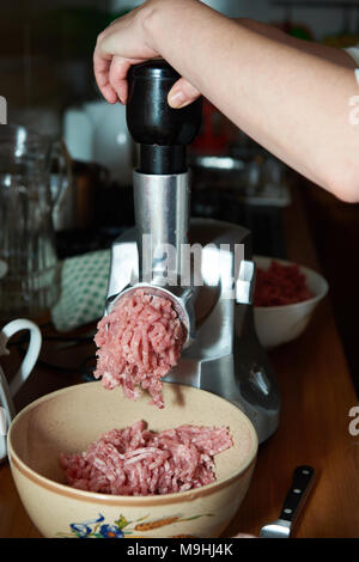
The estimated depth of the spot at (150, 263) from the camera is 94.4 cm.
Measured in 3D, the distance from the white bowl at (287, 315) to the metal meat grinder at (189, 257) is 27.1 cm.
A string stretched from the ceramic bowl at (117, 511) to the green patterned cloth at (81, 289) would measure 50.8 cm.
